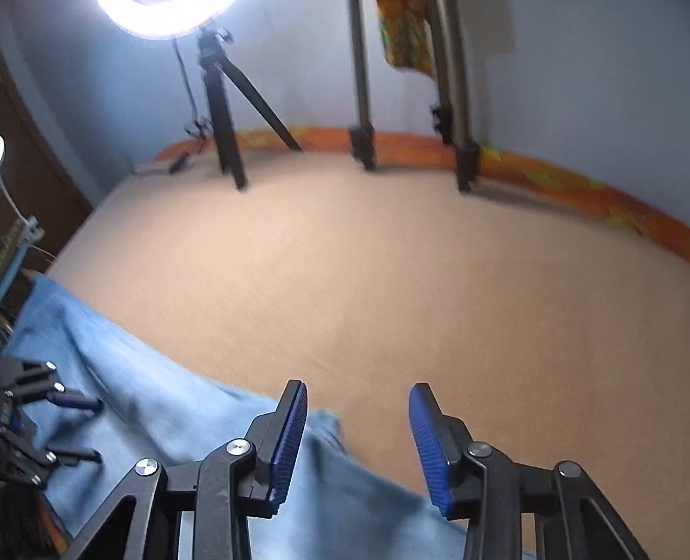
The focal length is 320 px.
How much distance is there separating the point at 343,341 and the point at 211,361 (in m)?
0.11

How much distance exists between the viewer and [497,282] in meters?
0.22

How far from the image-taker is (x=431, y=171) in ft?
1.03

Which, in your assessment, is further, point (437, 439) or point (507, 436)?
point (507, 436)

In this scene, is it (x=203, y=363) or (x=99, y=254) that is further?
(x=99, y=254)

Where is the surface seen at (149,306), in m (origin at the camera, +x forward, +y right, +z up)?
(0.285, -0.205, -0.024)

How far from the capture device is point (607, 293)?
7.33 inches

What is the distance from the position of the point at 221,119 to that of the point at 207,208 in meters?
0.12

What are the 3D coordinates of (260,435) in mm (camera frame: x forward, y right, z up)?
(80, -24, -44)

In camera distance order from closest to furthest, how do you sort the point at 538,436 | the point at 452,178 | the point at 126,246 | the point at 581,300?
1. the point at 538,436
2. the point at 581,300
3. the point at 452,178
4. the point at 126,246

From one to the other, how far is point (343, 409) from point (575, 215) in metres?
0.27

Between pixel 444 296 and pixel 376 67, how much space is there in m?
0.28

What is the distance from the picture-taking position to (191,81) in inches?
17.55

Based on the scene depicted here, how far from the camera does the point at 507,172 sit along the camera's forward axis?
295mm

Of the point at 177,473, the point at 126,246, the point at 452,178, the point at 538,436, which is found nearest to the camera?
the point at 177,473

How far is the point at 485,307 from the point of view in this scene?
206 mm

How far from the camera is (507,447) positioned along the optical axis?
146mm

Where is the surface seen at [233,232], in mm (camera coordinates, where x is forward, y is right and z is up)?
(322, -119, 52)

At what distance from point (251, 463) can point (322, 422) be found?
11.4cm

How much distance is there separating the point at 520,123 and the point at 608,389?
0.937 feet

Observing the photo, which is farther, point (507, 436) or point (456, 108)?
point (456, 108)

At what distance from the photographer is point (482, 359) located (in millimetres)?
184

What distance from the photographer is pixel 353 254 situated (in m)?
0.26
